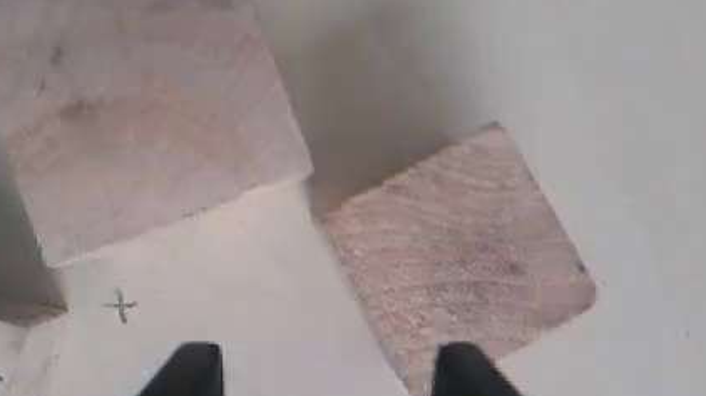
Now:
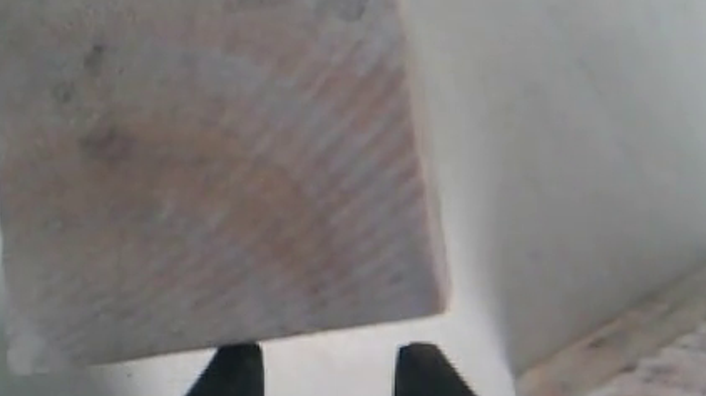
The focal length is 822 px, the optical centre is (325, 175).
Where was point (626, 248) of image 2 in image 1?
[391, 136]
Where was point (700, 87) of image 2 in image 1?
[445, 36]
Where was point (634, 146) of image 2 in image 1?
[402, 70]
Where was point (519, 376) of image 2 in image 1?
[317, 216]
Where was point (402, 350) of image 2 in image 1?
on the gripper
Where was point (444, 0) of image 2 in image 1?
out of view
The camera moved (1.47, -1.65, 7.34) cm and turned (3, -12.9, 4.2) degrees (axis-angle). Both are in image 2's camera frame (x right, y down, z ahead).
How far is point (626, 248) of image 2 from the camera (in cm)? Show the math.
Same point in image 1: (391, 136)
Lens distortion: small
Corrected for the turn = (391, 136) rotated by (-3, 12.9, -4.2) degrees = (582, 166)
Shift in y = 166 − 248 = -82 px
Pixels from centre = 166 − 175 = -9 px
Depth = (focal length × move down − pixels from centre × move ahead) / shift = (822 × (-1.65) − (-9) × 7.34) / (-82) = (-1356.3 − (-66.06)) / (-82) = -1290.24 / (-82) = 15.7 cm
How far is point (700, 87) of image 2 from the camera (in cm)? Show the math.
Same point in image 1: (445, 36)
Lens distortion: small
Corrected for the turn = (445, 36) rotated by (-3, 12.9, -4.2) degrees = (632, 57)
Shift in x = 632 − 700 = -68 px
Pixels from centre = 632 − 325 = 307 px
Depth = (focal length × move right − pixels from centre × move ahead) / shift = (822 × 1.47 − 307 × 7.34) / (-68) = (1208.34 − 2253.38) / (-68) = -1045.04 / (-68) = 15.4 cm
